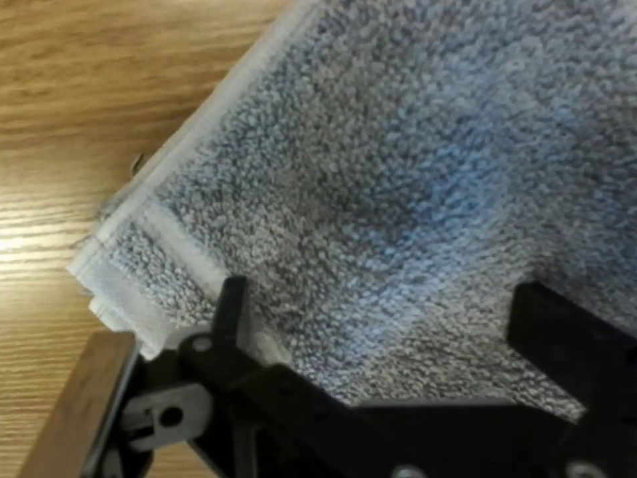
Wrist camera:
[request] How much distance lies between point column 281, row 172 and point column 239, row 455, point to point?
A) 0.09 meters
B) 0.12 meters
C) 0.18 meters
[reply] A)
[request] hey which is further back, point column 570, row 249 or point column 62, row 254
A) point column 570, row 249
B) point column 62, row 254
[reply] B)
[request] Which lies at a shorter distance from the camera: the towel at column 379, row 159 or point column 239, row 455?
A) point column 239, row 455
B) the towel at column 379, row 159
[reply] A)
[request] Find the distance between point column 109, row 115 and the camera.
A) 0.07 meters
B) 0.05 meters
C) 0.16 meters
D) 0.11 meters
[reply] C)
